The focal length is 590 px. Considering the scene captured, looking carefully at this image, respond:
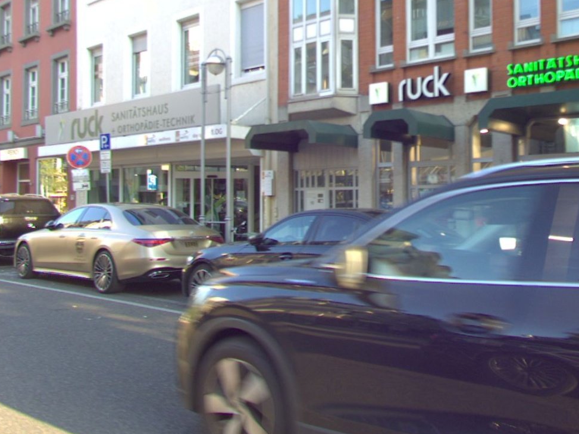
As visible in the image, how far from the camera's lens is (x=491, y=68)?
10.0 m

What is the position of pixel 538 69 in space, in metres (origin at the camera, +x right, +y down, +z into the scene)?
(4.09, -2.34, 9.25)

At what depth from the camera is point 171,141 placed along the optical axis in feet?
47.7

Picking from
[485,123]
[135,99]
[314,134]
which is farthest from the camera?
[135,99]

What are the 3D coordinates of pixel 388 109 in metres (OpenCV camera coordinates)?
(1.97, -2.08, 11.59)

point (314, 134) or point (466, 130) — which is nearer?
point (466, 130)

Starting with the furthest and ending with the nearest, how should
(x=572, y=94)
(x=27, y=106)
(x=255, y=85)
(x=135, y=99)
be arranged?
(x=27, y=106), (x=135, y=99), (x=255, y=85), (x=572, y=94)

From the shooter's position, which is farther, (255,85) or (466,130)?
(255,85)

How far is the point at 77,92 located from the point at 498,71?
49.3 feet

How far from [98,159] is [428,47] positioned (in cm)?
862

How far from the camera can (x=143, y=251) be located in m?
9.64

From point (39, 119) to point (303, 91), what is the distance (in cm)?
1258

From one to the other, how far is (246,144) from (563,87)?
726 cm

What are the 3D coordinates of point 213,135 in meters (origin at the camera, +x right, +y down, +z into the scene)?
(-1.68, -1.79, 13.45)

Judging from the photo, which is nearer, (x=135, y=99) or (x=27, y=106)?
(x=135, y=99)

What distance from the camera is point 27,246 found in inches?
491

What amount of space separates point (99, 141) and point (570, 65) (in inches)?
446

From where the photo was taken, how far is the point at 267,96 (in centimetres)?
1388

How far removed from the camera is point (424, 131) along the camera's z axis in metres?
9.72

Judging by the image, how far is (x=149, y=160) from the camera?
55.1 ft

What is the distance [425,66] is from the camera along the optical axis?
36.0ft

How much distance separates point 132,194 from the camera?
1831cm

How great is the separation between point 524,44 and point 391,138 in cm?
280
